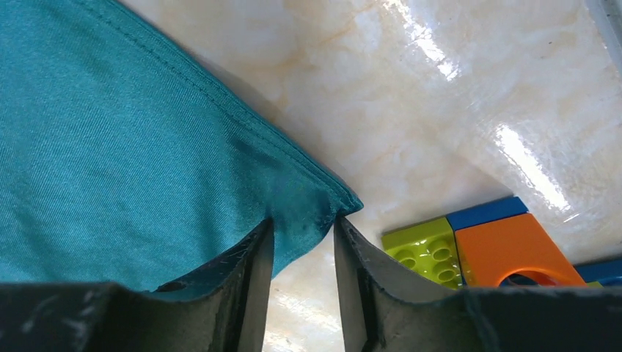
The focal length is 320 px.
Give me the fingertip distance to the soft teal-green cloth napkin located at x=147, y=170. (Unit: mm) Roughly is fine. 71
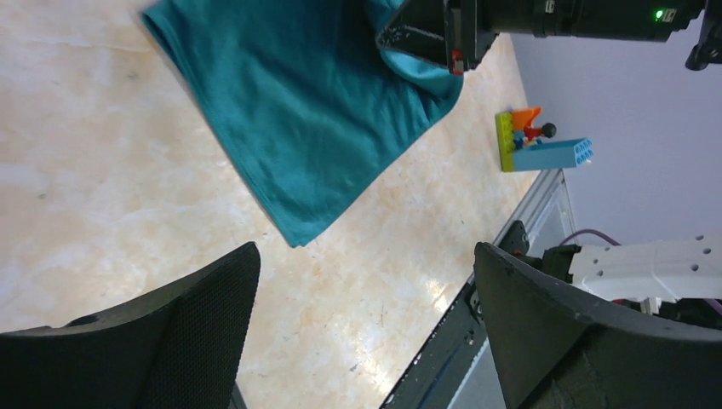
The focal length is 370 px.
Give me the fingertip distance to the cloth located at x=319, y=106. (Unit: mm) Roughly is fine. 258
